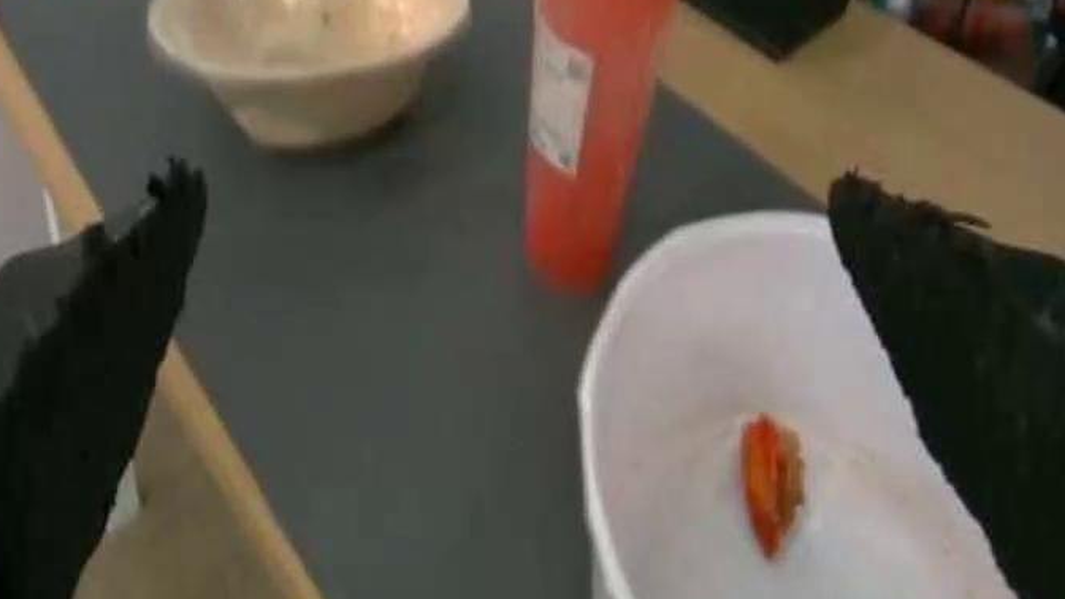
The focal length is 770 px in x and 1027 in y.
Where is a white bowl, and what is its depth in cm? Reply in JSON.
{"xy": [314, 27], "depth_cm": 57.0}
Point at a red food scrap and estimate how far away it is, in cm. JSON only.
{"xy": [769, 447], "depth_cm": 37.7}
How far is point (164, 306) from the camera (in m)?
0.104
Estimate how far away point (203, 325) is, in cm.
43.8
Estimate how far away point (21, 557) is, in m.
0.075
